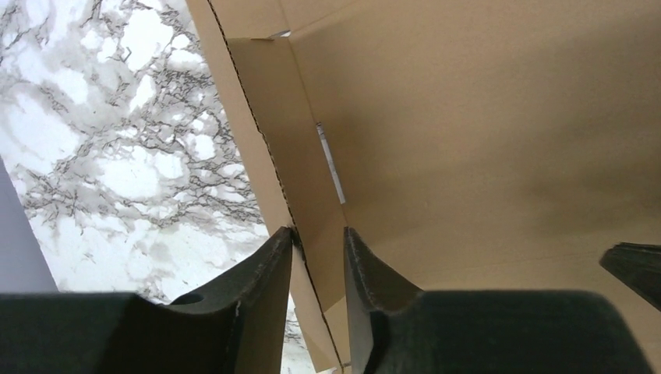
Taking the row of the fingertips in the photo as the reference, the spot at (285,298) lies below it.
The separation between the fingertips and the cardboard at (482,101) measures 0.125 m.
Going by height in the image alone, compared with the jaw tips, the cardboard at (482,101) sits higher.
